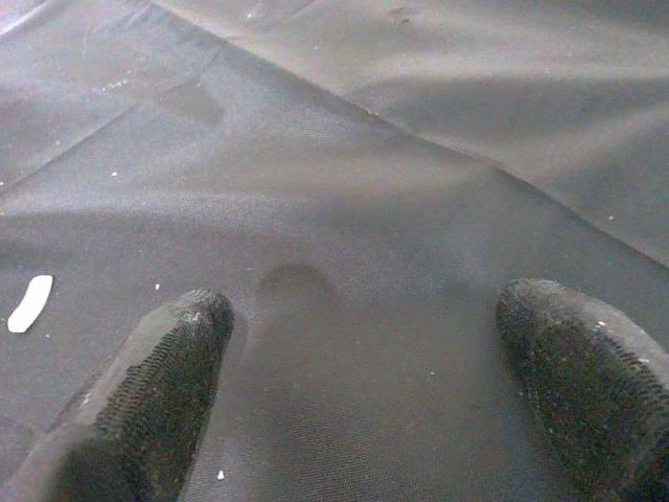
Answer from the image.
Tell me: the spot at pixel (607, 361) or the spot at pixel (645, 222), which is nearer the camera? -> the spot at pixel (607, 361)
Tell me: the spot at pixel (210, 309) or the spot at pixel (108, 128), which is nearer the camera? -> the spot at pixel (210, 309)
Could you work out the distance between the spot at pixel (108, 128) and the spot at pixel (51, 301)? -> 8.8cm
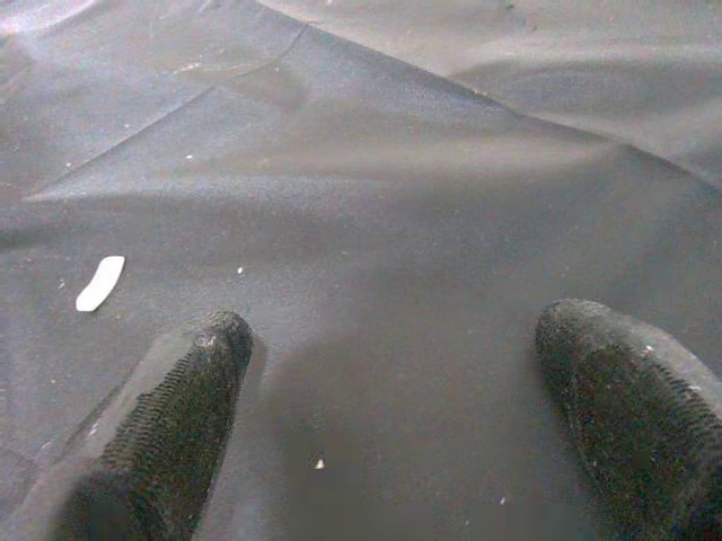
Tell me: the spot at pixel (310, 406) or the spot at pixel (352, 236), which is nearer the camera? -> the spot at pixel (310, 406)
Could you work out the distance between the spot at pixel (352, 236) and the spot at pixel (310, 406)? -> 4.8cm
